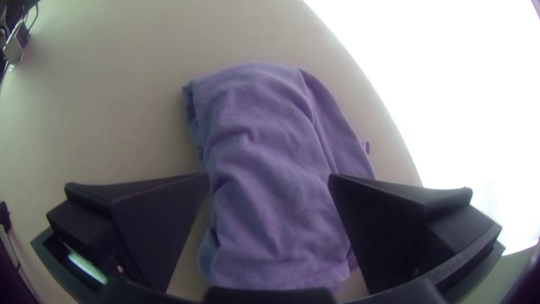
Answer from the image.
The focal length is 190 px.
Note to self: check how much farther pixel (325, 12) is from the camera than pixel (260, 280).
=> 279 mm
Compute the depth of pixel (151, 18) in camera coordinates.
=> 221 mm
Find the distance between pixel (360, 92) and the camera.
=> 312 mm
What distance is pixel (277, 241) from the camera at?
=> 129 mm
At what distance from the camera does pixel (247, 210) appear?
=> 135 mm
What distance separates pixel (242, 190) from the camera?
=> 138 mm
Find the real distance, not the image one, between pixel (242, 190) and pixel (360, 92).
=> 274 mm
